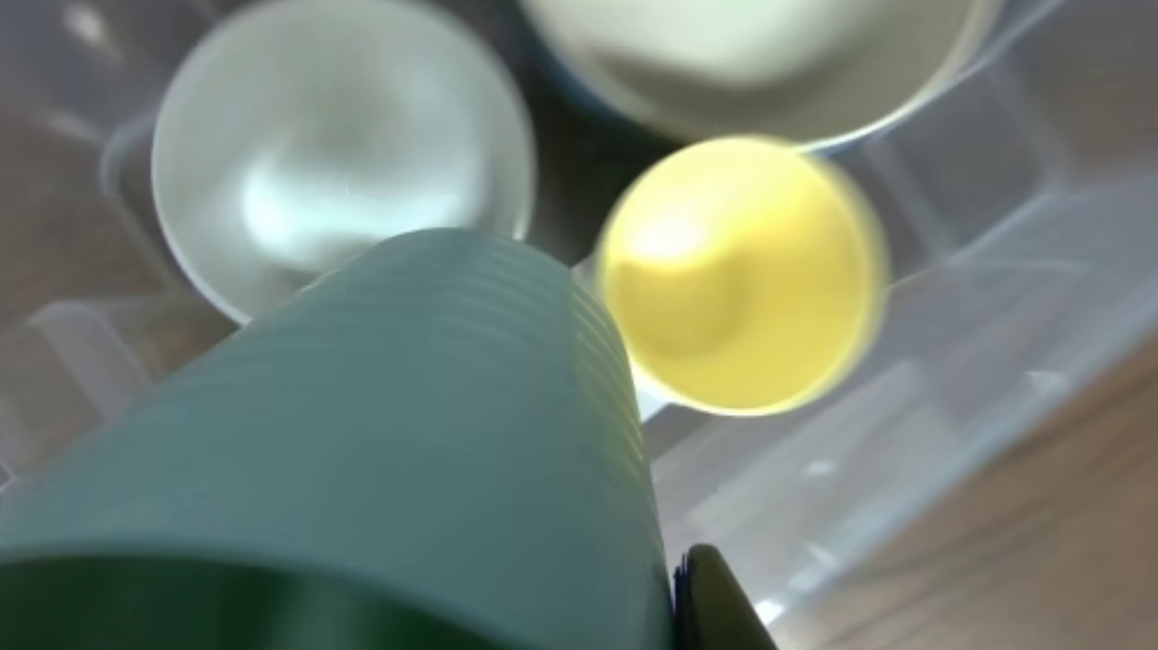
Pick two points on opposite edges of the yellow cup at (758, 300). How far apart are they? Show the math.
Physical span: about 7.6 cm
Opposite edges: (690, 147), (805, 403)
Span in the image = sqrt((805 - 690)^2 + (403 - 147)^2) = 281 px
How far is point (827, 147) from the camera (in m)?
0.244
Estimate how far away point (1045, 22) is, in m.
0.356
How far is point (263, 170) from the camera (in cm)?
27.1
